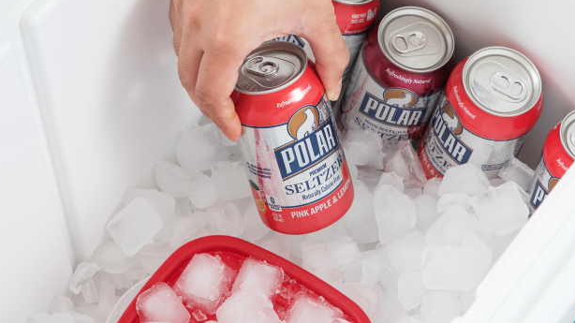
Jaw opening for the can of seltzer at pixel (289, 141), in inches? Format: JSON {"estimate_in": 2.3}
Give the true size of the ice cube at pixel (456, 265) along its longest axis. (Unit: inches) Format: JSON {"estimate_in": 1.7}
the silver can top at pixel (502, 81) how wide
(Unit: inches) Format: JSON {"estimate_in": 2.1}
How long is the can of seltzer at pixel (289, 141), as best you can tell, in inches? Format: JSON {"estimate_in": 4.5}
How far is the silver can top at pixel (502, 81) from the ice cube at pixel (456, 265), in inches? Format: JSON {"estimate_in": 4.9}
